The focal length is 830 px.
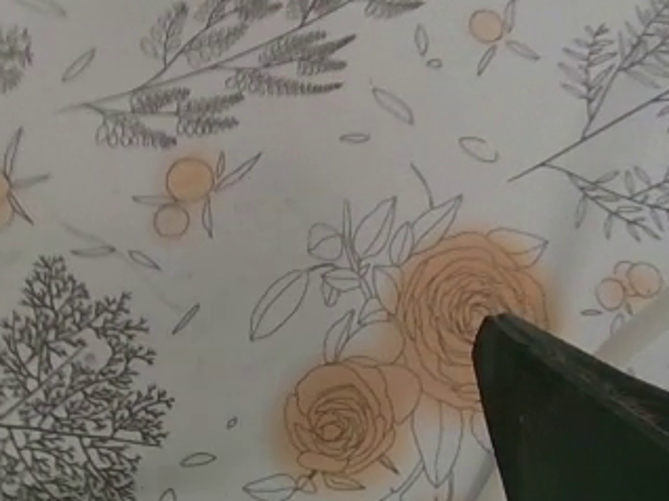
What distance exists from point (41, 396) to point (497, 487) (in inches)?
4.31

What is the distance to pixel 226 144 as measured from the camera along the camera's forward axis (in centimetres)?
20.1

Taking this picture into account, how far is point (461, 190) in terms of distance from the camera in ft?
0.704

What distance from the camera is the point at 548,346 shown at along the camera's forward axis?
0.130 m

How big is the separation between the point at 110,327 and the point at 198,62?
69 millimetres

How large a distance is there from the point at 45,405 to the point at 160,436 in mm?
27

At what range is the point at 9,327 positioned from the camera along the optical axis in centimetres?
18.1

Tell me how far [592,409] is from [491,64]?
13.4cm

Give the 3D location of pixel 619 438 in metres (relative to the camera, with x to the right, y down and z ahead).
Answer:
(0.033, 0.022, 0.101)

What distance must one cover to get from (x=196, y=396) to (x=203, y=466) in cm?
1.6

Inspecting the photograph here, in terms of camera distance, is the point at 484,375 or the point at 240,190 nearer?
the point at 484,375

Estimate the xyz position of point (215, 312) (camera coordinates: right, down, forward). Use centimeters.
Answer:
(-2.8, 1.5, 19.4)

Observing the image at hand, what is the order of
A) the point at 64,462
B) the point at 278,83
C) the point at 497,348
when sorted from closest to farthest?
1. the point at 497,348
2. the point at 64,462
3. the point at 278,83

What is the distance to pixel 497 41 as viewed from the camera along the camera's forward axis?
0.224 m

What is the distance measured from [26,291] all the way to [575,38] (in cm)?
15.7

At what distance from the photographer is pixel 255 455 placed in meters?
0.191

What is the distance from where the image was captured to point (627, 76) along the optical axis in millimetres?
232

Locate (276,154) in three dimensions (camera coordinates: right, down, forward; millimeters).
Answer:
(-15, -24, 204)

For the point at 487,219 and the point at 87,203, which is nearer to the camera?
the point at 87,203

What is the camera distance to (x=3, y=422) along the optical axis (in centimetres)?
17.8

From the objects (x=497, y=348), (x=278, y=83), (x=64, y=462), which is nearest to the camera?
(x=497, y=348)

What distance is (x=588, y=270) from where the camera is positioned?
220 mm

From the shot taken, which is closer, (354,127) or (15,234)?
(15,234)
